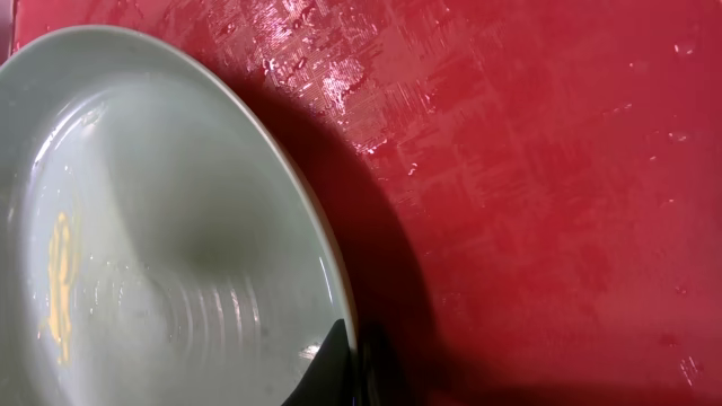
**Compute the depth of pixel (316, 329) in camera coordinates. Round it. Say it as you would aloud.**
Ten centimetres.

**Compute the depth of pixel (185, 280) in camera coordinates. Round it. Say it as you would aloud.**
Twelve centimetres.

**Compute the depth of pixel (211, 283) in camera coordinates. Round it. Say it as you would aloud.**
Twelve centimetres.

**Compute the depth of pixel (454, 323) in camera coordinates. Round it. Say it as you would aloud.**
Nine centimetres.

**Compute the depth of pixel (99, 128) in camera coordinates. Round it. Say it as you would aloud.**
Fourteen centimetres.

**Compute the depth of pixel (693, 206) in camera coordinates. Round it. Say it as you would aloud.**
Seven centimetres.

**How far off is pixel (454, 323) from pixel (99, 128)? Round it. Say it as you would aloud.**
Fourteen centimetres.

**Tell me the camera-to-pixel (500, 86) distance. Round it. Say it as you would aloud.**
Eight centimetres.

